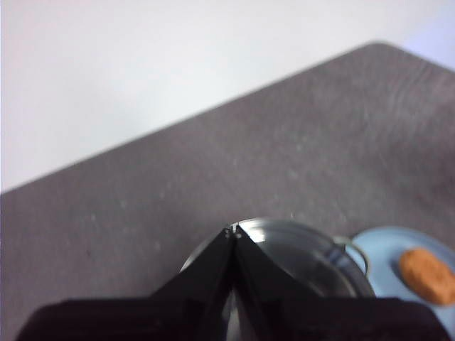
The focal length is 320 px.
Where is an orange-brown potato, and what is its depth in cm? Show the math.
Location: (427, 275)
Opposite edges: (416, 293), (441, 261)
Size in the image = sqrt((441 - 416)^2 + (293 - 261)^2) = 41 px
Physical size ≈ 6.1 cm
Depth = focal length * physical size / size in the image = 320 * 6.1 / 41 = 47.6 cm
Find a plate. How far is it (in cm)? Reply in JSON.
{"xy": [384, 243], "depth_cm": 56.6}
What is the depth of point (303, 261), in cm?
47.7
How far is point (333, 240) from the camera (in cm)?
45.4
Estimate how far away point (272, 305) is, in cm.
6.4
